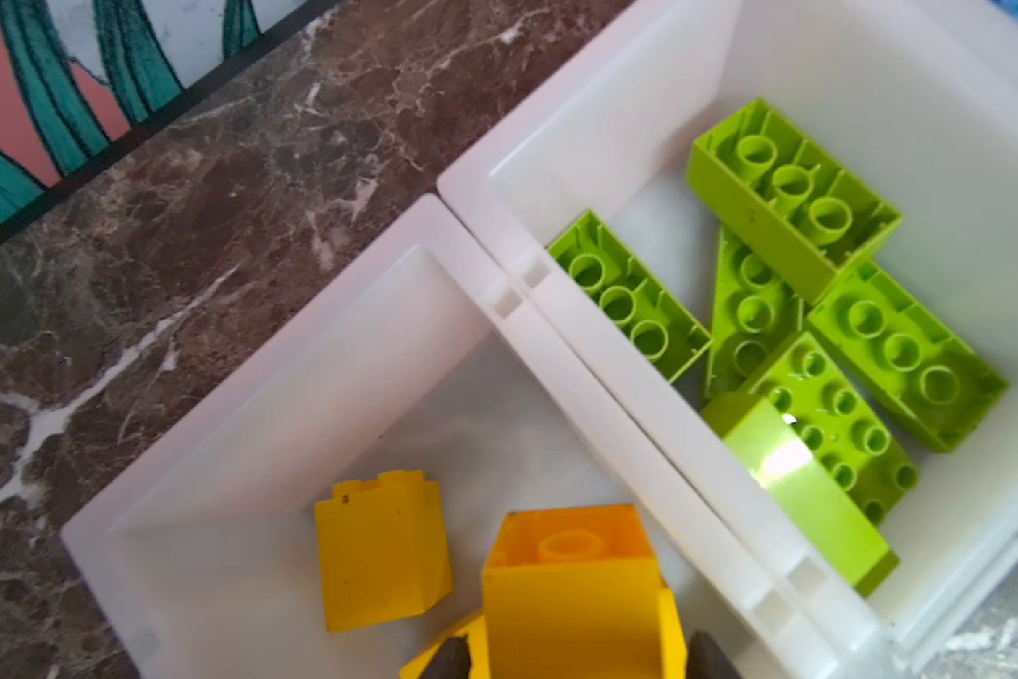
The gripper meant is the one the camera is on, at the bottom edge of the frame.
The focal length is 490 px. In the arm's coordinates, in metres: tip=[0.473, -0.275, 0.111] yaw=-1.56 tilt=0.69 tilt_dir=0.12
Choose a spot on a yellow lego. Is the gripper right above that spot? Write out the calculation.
Yellow lego: at (382, 539)
Spot straight below the gripper: (569, 663)
Gap right in the image ~ -0.065 m
Gap up in the image ~ 0.017 m
Image right, in the arm's axes = (cos(yaw), sin(yaw)) = (cos(-1.56), sin(-1.56)) = (0.011, -1.000)
Image up, in the arm's axes = (-sin(yaw), cos(yaw)) = (1.000, 0.011)
Move = gap right * image right + gap up * image up = -0.065 * (0.011, -1.000) + 0.017 * (1.000, 0.011) = (0.016, 0.065) m
Target = tip + move = (0.473, -0.275) + (0.016, 0.065) = (0.489, -0.210) m
Length of the move = sqrt(0.016**2 + 0.065**2) = 0.067 m
Lined up (within 0.02 m)? 0.067 >= 0.02, so no
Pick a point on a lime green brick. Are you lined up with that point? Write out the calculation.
Lime green brick: at (590, 253)
Spot straight below the gripper: (569, 663)
Gap right in the image ~ 0.002 m
Gap up in the image ~ 0.111 m
Image right, in the arm's axes = (cos(yaw), sin(yaw)) = (cos(-1.56), sin(-1.56)) = (0.011, -1.000)
Image up, in the arm's axes = (-sin(yaw), cos(yaw)) = (1.000, 0.011)
Move = gap right * image right + gap up * image up = 0.002 * (0.011, -1.000) + 0.111 * (1.000, 0.011) = (0.111, -0.001) m
Target = tip + move = (0.473, -0.275) + (0.111, -0.001) = (0.584, -0.276) m
Length of the move = sqrt(0.111**2 + (-0.001)**2) = 0.111 m
Lined up (within 0.02 m)? 0.111 >= 0.02, so no
